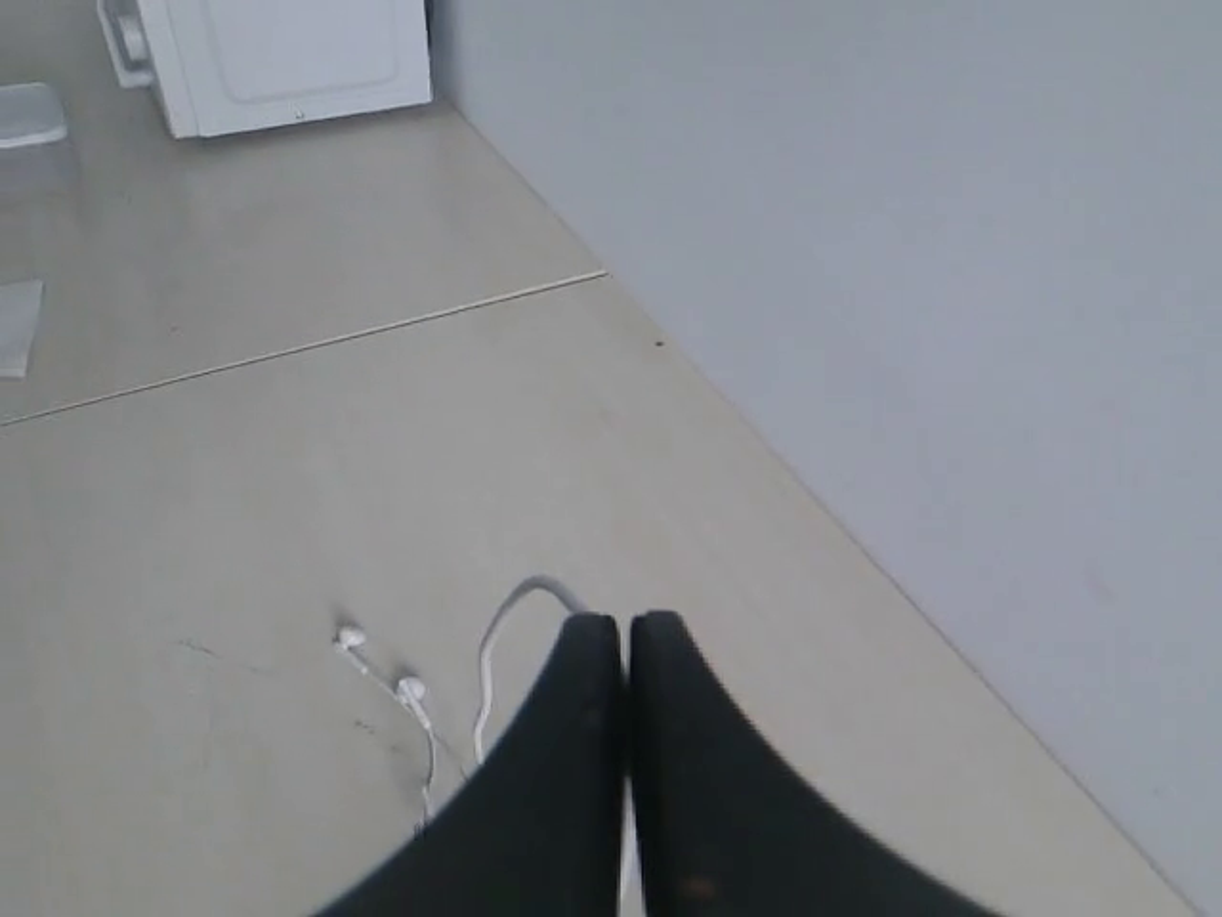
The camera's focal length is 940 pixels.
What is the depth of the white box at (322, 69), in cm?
100.7
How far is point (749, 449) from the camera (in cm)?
73.8
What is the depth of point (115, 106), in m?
1.10
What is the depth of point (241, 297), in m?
0.85
